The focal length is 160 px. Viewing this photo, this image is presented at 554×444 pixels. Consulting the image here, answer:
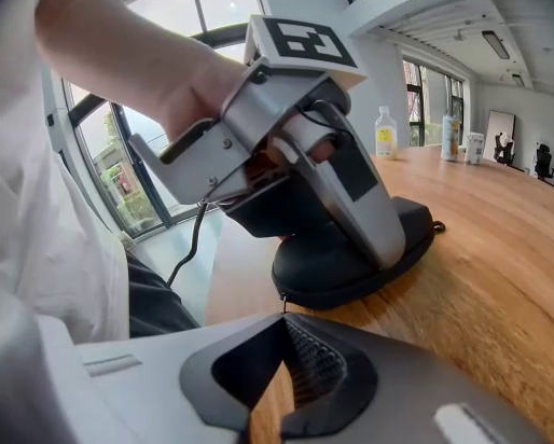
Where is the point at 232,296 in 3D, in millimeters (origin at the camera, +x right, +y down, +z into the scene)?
(-47, 77, 156)

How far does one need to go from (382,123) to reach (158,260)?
8.684ft

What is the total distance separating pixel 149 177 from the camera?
93.43 inches

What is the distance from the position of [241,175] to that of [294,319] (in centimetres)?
9.5

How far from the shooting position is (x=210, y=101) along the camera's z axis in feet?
0.338

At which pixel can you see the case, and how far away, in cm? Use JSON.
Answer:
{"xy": [315, 274], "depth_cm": 11.5}

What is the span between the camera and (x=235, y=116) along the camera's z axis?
0.295 ft

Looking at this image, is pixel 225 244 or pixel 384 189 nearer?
pixel 384 189

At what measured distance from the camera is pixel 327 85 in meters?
0.090

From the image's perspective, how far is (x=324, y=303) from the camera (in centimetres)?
11.2

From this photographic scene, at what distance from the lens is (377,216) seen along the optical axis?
0.320 feet

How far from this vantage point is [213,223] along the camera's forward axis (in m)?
2.511

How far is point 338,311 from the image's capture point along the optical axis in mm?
116

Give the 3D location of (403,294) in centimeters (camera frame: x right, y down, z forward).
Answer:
(10.6, 6.0, 10.8)

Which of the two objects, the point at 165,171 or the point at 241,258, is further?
the point at 241,258

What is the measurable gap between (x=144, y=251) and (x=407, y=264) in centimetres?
326.2

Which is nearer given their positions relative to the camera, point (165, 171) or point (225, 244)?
point (165, 171)

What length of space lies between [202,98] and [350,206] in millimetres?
132
